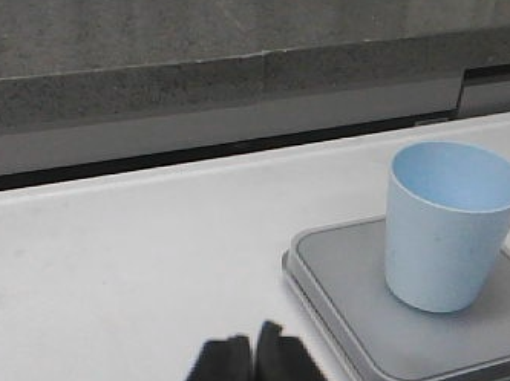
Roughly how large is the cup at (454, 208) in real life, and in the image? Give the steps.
Actual span ≈ 10.1 cm
Endpoints: (443, 311), (461, 144)
Apparent span = √((461 − 443)² + (311 − 144)²) = 168 px
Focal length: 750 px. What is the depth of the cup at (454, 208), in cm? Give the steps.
Distance from the camera = focal length × actual span ÷ apparent span = 750 × 10.1 ÷ 168 = 45.1 cm
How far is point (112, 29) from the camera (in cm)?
63.2
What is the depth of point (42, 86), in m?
0.555
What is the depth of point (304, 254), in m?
0.491
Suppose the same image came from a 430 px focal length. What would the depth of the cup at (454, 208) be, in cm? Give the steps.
Distance from the camera = focal length × actual span ÷ apparent span = 430 × 10.1 ÷ 168 = 25.9 cm
